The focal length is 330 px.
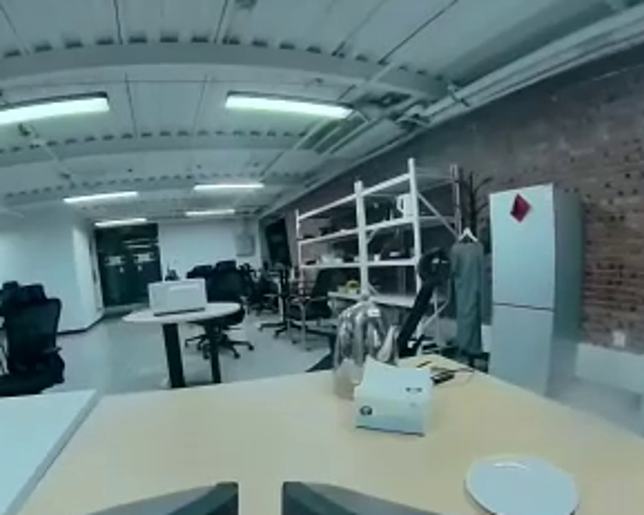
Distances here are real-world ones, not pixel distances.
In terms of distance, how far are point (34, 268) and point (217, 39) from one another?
4524 mm

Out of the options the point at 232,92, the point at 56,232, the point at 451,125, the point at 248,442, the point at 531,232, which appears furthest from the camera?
the point at 56,232

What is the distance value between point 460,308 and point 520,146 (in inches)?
61.84

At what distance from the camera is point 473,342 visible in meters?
2.814

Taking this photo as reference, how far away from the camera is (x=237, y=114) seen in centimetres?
384.3

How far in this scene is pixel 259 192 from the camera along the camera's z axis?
5454mm

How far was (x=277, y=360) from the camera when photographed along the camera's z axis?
3.643 m

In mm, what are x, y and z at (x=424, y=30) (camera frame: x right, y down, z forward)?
(872, -1858, 2596)

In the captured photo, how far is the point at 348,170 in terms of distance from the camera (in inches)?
210.89

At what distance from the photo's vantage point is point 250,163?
5.201m

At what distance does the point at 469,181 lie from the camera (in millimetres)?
3466

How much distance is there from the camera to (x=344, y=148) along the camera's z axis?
469.6cm

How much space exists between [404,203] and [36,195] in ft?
17.261

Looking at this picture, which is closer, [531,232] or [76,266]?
[531,232]

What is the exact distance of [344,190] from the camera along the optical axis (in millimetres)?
5489

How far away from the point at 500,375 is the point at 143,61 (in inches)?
143.21

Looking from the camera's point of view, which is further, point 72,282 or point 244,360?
point 72,282

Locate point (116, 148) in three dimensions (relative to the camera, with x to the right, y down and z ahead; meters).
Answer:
(-2.484, -1.476, 3.736)

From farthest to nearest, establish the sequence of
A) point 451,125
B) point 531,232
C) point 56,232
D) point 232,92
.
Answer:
1. point 56,232
2. point 451,125
3. point 232,92
4. point 531,232

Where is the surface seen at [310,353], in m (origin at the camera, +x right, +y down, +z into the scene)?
(-0.113, 1.137, 3.912)

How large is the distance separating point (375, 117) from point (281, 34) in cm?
155.7

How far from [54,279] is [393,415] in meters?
5.731

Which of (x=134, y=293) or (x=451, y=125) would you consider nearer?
(x=451, y=125)
